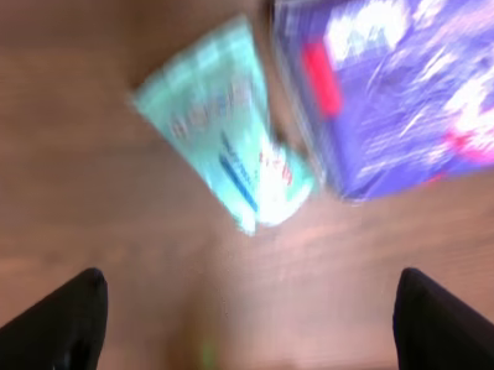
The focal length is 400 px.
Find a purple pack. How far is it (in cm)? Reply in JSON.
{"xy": [425, 53], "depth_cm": 20.4}
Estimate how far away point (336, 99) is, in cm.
21.5
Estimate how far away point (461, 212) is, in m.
0.316
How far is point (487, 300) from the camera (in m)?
0.358
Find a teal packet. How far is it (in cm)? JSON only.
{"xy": [202, 99], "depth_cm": 25.6}
